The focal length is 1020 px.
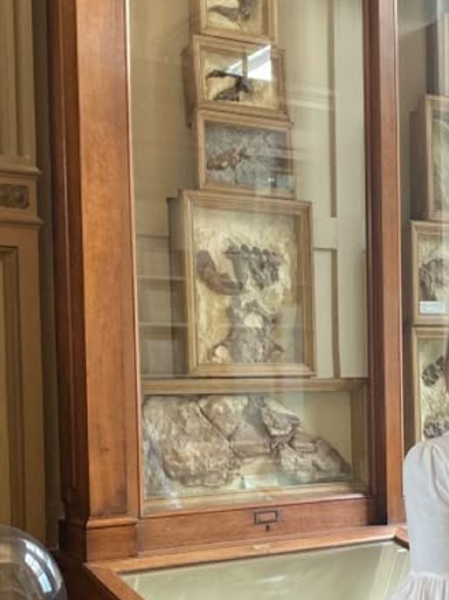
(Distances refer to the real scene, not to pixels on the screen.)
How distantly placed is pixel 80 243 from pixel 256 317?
60 cm

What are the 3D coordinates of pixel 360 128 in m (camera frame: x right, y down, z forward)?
(0.39, -0.48, 2.97)

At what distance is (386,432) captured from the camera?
284 centimetres

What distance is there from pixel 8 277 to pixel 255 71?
0.89 meters

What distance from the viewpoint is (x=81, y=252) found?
2.46 metres

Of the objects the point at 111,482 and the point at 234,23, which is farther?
the point at 234,23

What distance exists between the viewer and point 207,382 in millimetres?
2737

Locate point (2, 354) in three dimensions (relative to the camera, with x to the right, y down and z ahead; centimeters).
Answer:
(-56, 14, 262)

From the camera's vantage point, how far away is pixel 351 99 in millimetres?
2994

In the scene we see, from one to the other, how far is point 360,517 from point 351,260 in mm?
730

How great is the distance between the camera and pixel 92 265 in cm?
246

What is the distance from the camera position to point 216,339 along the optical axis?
2.77m

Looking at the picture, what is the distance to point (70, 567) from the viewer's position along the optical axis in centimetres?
245

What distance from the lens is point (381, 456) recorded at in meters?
2.83

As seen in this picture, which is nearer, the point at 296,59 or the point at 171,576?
the point at 171,576

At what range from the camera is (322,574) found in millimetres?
2549

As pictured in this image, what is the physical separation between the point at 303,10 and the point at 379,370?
1032mm

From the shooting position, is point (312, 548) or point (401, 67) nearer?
point (312, 548)

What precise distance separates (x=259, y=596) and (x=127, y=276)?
2.74 feet

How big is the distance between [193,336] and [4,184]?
60 centimetres

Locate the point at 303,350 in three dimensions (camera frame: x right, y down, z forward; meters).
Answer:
(0.22, 0.14, 2.89)
